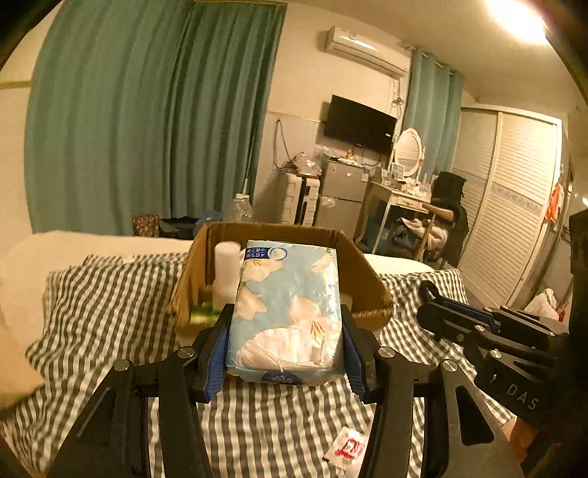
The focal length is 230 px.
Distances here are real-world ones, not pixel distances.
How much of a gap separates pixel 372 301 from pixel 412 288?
9.54 inches

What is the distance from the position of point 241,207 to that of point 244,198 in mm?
74

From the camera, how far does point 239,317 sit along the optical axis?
0.310 feet

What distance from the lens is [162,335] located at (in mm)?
332

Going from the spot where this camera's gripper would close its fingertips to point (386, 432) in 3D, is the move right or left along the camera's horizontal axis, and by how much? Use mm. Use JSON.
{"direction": "right", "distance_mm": 27}

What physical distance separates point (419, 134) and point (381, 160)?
0.583 m

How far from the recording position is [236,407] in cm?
25.3

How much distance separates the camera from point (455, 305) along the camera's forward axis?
123mm

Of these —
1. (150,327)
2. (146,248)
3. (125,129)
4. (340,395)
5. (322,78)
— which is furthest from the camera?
(322,78)

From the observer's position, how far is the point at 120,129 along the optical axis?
3.033ft

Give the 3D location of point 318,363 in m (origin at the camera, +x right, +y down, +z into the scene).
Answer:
(0.013, 0.045, 0.083)

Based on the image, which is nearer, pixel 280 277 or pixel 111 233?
pixel 280 277

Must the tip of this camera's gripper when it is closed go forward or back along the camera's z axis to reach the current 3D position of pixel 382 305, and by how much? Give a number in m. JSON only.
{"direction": "forward", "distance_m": 0.154}

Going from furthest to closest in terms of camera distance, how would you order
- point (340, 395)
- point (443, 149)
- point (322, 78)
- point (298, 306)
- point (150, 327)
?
point (443, 149) → point (322, 78) → point (150, 327) → point (340, 395) → point (298, 306)

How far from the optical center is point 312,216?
1.840 meters

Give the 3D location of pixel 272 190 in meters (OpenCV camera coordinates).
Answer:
(-0.117, -0.584, 2.103)

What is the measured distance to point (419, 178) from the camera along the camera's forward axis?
208.5 cm

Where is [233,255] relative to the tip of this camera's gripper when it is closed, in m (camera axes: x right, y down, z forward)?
(-0.063, -0.030, 0.143)

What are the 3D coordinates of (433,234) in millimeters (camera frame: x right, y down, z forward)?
(1123, -129, 1437)

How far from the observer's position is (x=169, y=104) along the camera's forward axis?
1.538 metres

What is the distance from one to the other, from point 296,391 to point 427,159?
262.0 centimetres

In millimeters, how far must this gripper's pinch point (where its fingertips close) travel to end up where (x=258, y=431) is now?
225

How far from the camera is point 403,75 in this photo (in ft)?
5.234

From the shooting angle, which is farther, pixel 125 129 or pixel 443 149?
pixel 443 149

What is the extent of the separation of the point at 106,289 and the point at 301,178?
5.127 feet

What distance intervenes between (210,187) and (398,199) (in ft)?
5.814

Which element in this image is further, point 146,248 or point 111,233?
point 111,233
